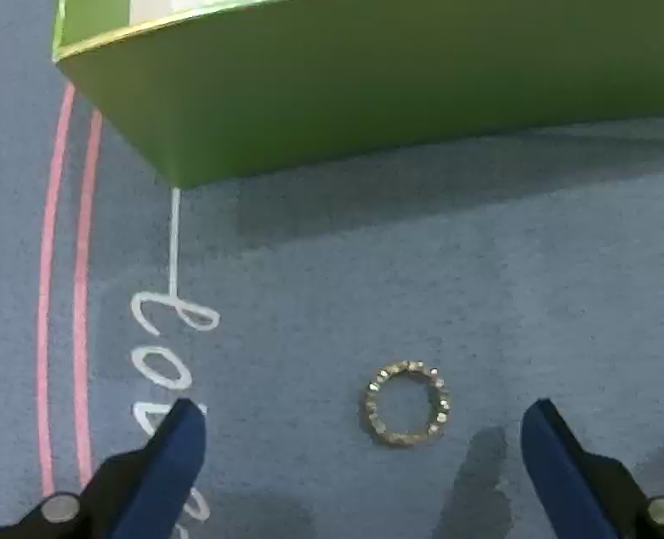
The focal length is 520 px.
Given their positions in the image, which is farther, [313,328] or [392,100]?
[313,328]

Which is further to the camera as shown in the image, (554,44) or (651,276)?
(651,276)

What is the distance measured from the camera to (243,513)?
4.97 inches

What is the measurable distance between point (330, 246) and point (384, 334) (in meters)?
0.03

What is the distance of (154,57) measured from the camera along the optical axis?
0.269 ft

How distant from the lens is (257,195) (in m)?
0.14

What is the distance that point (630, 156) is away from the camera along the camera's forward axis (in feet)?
0.46

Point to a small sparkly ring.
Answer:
(406, 405)

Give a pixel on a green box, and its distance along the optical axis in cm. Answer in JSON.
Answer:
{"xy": [494, 67], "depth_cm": 10.5}

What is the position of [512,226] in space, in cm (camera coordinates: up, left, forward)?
(1.2, -4.9, 13.7)

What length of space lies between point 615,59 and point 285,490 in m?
0.14

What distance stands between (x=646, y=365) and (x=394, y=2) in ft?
0.38

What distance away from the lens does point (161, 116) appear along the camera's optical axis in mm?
103

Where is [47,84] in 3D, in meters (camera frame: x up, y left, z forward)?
(0.065, 0.101, 0.156)

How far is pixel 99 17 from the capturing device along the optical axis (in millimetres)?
93

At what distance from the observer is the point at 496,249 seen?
136mm

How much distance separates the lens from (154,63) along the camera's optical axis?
0.08m

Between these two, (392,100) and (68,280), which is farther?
(68,280)

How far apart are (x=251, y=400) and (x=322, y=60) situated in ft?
0.28
